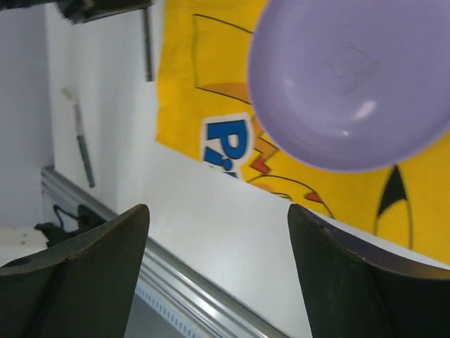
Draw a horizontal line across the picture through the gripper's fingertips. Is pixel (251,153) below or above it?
Above.
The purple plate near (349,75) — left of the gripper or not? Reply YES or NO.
NO.
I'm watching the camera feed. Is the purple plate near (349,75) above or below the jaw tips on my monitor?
Above.
